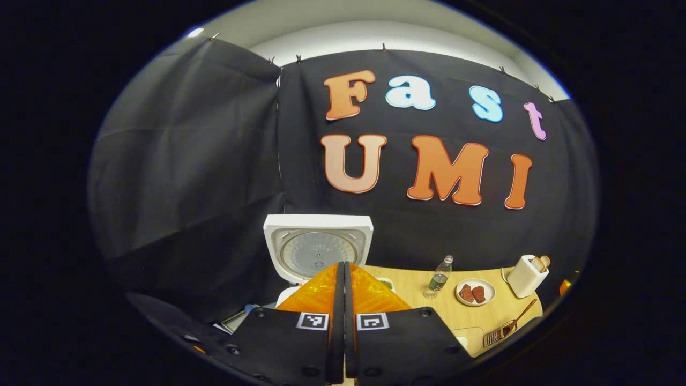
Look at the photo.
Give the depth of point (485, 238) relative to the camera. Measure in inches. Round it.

around 22 in

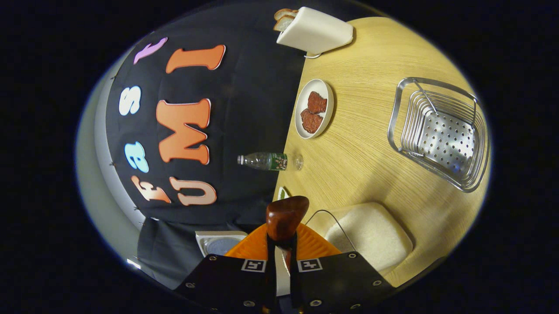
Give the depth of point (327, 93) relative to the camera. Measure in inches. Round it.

around 13 in

